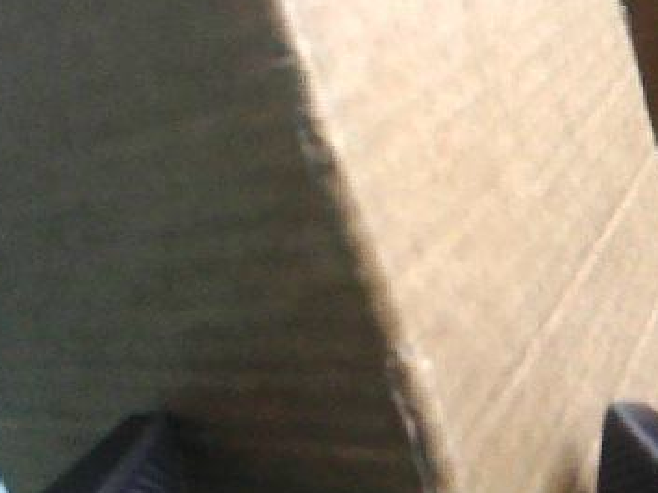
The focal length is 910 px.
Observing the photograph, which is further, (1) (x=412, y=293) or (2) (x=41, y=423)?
(2) (x=41, y=423)

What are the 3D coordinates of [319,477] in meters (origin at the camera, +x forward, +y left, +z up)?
(0.107, 0.001, -0.027)

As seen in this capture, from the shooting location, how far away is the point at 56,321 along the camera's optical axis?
0.416ft

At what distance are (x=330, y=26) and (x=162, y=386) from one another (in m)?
0.05

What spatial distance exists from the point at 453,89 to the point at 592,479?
0.06m

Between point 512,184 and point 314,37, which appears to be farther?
point 512,184

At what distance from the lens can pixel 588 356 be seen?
133mm

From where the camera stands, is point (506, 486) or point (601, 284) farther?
point (601, 284)

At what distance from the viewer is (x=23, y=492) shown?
0.506 feet

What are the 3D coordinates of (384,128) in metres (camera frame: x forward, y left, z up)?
(0.095, -0.006, 0.012)

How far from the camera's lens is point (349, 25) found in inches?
3.64

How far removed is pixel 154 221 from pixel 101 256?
13mm

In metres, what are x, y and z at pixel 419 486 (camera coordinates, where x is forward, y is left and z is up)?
(0.098, -0.010, -0.026)

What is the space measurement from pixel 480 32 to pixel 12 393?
8.7cm

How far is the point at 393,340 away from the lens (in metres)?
0.09

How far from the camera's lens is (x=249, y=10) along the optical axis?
0.283 feet

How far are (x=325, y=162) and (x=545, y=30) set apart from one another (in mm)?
63

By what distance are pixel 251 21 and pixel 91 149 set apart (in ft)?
0.10

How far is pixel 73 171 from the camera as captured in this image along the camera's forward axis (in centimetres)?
11.1

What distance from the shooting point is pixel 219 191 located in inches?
3.84

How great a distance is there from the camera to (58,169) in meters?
0.11
